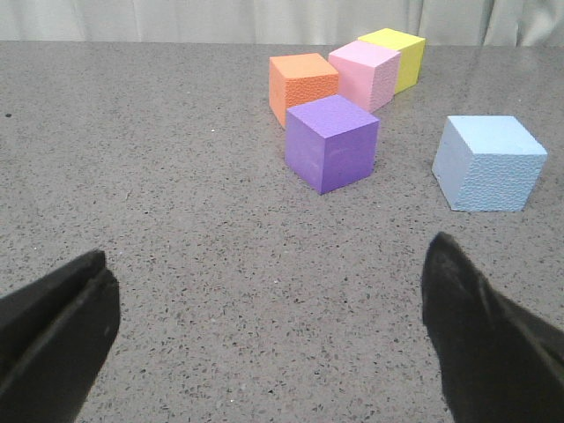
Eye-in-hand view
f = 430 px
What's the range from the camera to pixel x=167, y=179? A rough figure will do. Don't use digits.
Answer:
Forty centimetres
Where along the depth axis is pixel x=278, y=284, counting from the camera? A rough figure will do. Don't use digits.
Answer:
Thirty centimetres
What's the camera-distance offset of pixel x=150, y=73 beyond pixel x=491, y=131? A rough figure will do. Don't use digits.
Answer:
Twenty-three centimetres
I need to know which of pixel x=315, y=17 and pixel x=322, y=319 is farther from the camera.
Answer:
Pixel x=315, y=17
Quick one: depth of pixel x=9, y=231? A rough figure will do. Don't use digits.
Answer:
Thirty-four centimetres
